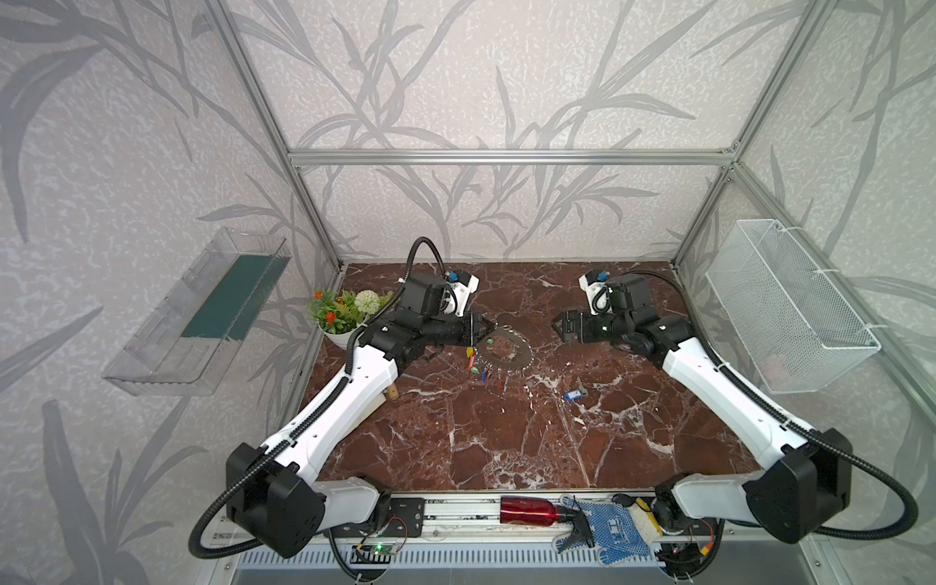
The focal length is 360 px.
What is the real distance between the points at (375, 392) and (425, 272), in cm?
74.4
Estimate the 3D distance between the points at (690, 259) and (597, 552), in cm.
94.1
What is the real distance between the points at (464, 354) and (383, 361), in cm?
51.0
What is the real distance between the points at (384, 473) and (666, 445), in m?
0.66
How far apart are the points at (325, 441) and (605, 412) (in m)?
0.69
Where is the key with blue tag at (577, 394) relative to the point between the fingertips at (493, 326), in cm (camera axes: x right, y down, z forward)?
21.7, 19.0, 17.2
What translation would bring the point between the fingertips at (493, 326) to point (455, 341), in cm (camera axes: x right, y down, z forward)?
-7.2, 1.8, -8.9
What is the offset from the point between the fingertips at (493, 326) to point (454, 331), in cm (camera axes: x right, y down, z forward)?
-7.2, 0.0, -9.9
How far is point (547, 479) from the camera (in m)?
0.80
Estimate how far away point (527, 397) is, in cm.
93.0
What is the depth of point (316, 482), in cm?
51.4
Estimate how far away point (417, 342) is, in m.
0.56
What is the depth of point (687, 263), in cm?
125.1
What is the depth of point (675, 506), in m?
0.65
